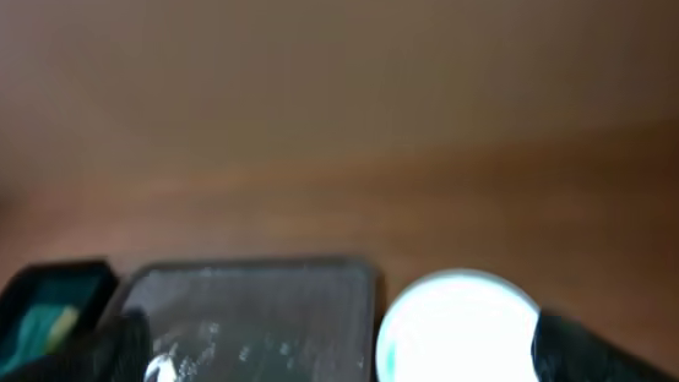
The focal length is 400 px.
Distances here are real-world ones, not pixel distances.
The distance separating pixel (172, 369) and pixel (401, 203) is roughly 0.394 metres.
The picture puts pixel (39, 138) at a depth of 0.779 metres.
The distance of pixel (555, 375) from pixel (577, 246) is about 0.502 metres.
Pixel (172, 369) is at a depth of 0.511 metres.
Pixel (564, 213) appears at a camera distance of 0.551 metres.
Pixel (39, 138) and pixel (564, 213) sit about 0.943 metres from each other.
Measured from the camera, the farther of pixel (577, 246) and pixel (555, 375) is pixel (577, 246).
